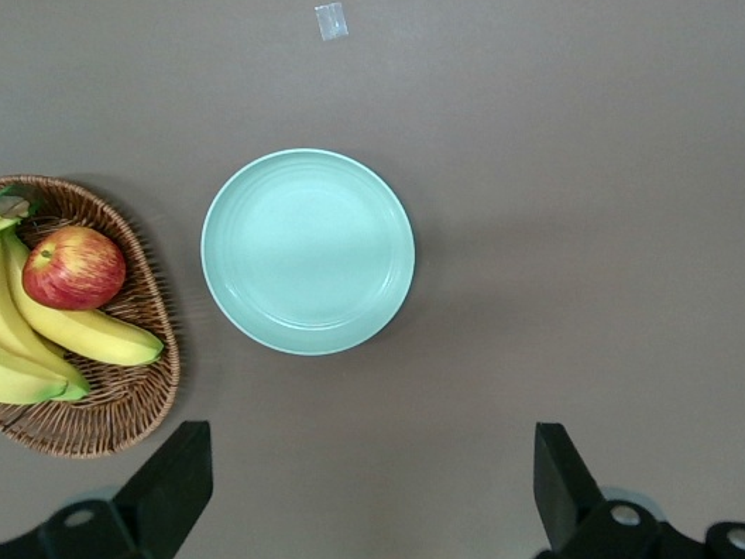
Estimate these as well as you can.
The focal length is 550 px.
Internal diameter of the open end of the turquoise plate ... 0.19 metres
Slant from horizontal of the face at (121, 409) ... 21°
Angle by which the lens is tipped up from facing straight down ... 16°
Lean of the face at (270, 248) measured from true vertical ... 87°
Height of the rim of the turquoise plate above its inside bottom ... 0.02 metres
